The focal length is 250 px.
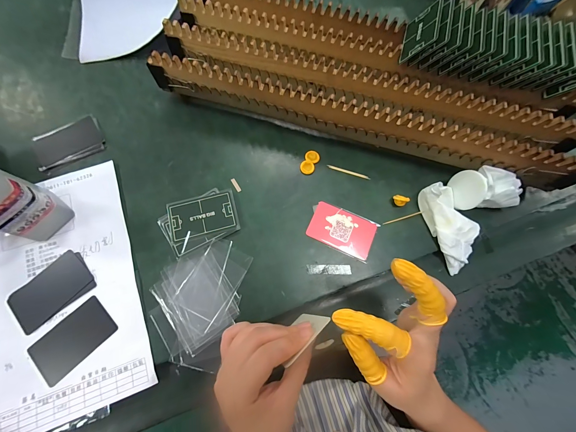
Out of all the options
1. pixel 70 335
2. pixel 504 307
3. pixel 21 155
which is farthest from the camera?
pixel 504 307

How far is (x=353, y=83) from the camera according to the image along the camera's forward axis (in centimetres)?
33.7

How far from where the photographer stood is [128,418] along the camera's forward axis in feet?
0.895

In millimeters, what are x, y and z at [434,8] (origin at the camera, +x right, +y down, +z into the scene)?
(191, -271, 322)

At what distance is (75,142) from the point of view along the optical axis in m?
0.363

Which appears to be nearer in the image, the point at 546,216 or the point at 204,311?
the point at 204,311

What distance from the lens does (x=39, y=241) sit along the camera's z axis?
31.2 centimetres

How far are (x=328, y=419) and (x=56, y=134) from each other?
0.534 metres

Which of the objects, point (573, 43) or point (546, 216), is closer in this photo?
point (573, 43)

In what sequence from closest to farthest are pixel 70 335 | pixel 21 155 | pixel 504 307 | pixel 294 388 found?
pixel 294 388 < pixel 70 335 < pixel 21 155 < pixel 504 307

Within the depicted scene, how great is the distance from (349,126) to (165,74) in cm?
26.3

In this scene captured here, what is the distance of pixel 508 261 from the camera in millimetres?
344

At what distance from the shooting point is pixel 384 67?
0.358 meters

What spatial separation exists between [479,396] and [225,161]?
49.49 inches

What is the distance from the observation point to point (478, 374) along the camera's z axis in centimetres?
96.3

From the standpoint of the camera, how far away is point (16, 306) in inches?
11.62

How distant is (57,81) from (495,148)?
0.642 m

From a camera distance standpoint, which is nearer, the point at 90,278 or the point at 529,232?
the point at 90,278

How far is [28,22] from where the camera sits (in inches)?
16.84

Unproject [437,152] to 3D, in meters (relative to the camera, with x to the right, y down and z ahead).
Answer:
(0.202, -0.086, 0.334)

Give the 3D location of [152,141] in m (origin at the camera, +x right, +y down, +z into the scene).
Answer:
(-0.200, -0.109, 0.363)

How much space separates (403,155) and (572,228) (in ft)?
0.880

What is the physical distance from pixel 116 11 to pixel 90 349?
0.558m
